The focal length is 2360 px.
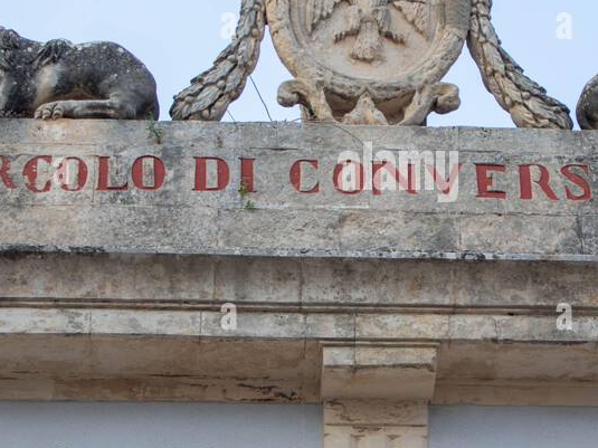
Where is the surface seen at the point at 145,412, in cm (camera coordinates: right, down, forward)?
(-79, 98, 1223)

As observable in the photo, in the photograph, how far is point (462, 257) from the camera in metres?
12.1

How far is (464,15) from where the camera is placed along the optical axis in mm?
13675

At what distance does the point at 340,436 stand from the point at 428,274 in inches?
37.4

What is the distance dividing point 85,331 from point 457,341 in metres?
1.89

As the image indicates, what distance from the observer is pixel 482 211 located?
41.6 feet

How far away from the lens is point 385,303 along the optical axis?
1208 cm

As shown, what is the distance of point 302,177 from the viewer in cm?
1278

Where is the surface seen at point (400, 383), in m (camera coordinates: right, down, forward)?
(0.52, 0.82, 12.07)

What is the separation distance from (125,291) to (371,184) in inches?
61.9

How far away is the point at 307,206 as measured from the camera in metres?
12.6

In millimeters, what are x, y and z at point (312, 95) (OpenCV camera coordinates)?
(76, -725, 13306)

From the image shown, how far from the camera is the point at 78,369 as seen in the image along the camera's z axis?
1220 cm

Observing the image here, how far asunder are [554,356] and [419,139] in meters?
1.59

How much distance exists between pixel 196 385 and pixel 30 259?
1.09 meters

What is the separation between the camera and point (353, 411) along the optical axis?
1219 centimetres

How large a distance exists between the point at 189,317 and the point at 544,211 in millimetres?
2072

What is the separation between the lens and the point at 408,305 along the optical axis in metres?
12.1
